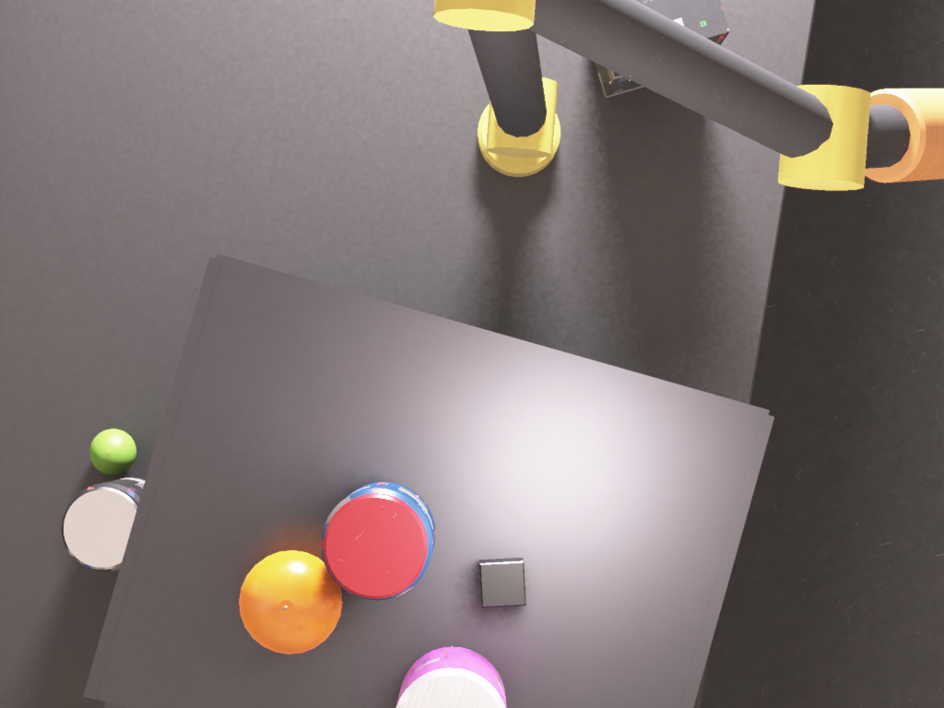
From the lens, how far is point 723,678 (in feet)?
7.727

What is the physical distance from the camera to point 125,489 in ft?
5.238

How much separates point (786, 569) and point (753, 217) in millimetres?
761

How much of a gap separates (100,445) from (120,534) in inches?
5.35

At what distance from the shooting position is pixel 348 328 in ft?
4.211

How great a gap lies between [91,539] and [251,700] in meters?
0.357

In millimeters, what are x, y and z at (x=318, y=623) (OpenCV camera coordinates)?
(-103, 181, 1222)

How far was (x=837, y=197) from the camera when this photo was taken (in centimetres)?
237.2

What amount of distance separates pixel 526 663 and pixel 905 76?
134.9 centimetres

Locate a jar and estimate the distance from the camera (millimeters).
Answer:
[101, 523], 1578 millimeters

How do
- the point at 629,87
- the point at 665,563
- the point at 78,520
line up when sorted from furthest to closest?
the point at 629,87 → the point at 78,520 → the point at 665,563

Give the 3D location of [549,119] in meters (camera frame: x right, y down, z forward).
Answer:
(0.068, -0.205, 1.596)

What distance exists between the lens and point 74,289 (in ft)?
5.677

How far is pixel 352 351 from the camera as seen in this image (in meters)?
1.283

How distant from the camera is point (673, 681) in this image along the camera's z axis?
1.277 meters

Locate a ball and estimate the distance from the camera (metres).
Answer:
(112,452), 1.684 metres

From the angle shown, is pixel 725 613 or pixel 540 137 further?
pixel 725 613

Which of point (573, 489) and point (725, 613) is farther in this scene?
point (725, 613)

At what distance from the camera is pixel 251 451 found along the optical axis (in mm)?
1281
